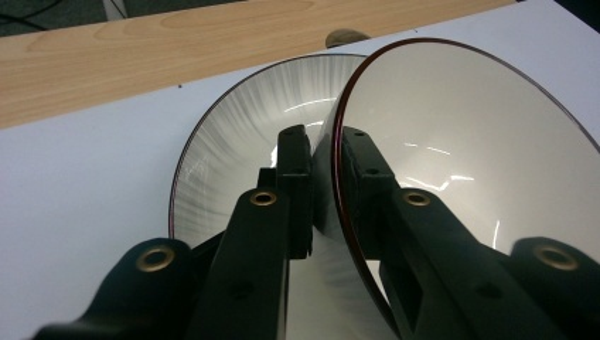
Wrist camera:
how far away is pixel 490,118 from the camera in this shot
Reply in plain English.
The camera sees pixel 490,118 at a depth of 11.9 cm.
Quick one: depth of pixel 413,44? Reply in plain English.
The range from the camera to pixel 413,44 is 10.2 cm.
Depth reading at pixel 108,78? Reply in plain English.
Pixel 108,78 is at a depth of 20.7 cm.
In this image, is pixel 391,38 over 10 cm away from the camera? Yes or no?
Yes
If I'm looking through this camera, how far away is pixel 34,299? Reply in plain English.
Pixel 34,299 sits 12.2 cm from the camera.
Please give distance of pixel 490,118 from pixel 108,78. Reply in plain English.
The estimated distance from pixel 108,78 to pixel 490,118 is 22.6 cm.
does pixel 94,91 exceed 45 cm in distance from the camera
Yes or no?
No
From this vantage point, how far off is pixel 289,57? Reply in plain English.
From where the picture was taken, pixel 289,57 is about 24.5 cm away.
